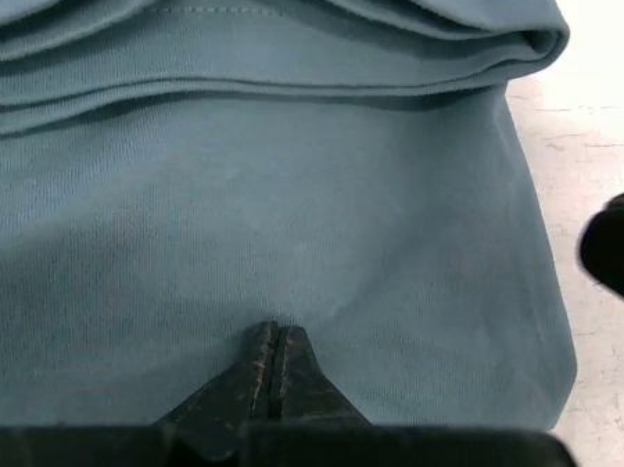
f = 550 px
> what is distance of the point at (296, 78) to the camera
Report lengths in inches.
5.4
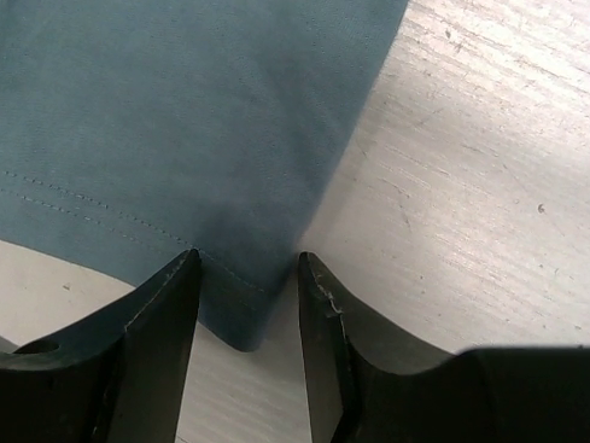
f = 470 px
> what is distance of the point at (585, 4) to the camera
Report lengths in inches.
4.7
